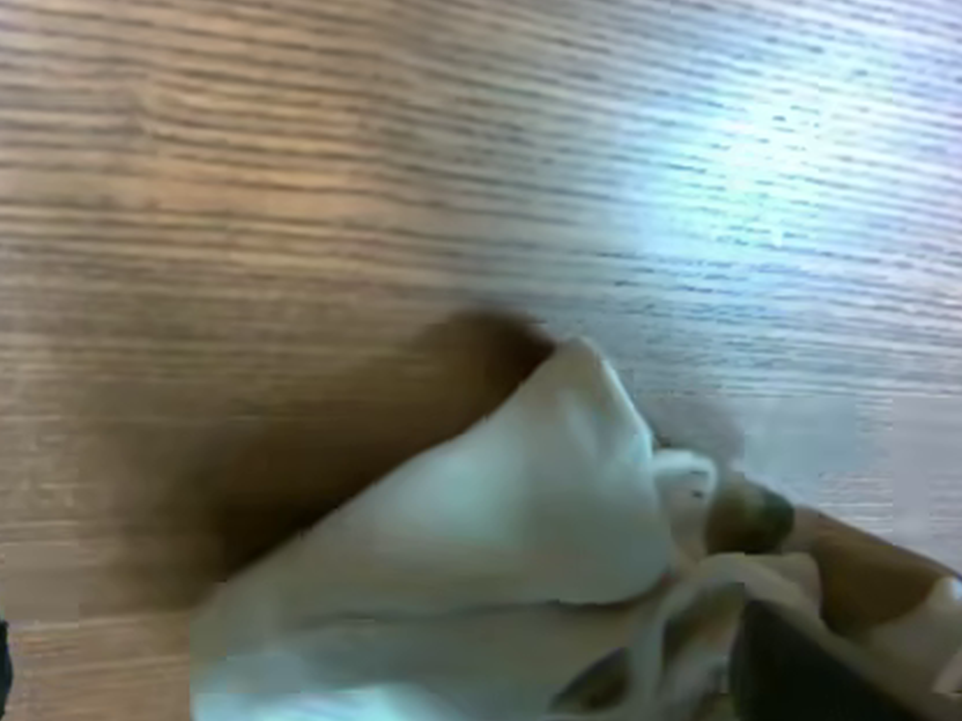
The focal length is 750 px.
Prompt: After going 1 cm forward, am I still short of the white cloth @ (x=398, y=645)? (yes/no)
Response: Yes

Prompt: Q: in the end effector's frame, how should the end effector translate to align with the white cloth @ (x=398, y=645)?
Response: Right 0.5 cm and down 3.5 cm

